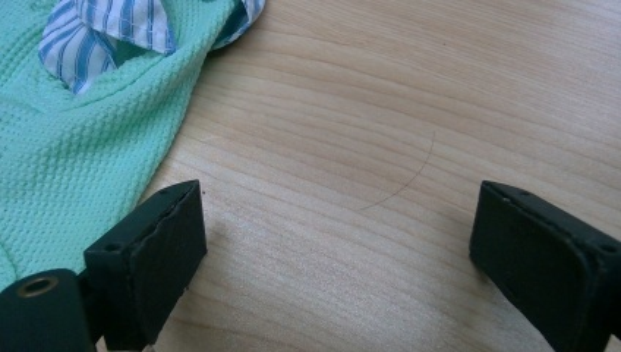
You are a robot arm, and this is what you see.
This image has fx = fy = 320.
1. Is the point at (549,125) or the point at (381,332) the nearer one? Answer in a sentence.
The point at (381,332) is nearer the lens.
2. What is the depth separation between the point at (533,242) and the point at (312,63), the farther of the two? Tell me briefly.
7.2 centimetres, approximately.
3. What's the distance from my viewpoint to the point at (513,107)? Tell me briefly.
12.5 centimetres from the camera.
4. Say how far the point at (533,242) is from the point at (549,125). Tell me briefly.
7.9 centimetres or so.
5. Please report the distance between the lens and the point at (592,97). Tell me briefly.
12.7 centimetres, roughly.
6. What's the depth of the point at (128,115) in this frame? Tell me briefly.
11.1 centimetres.
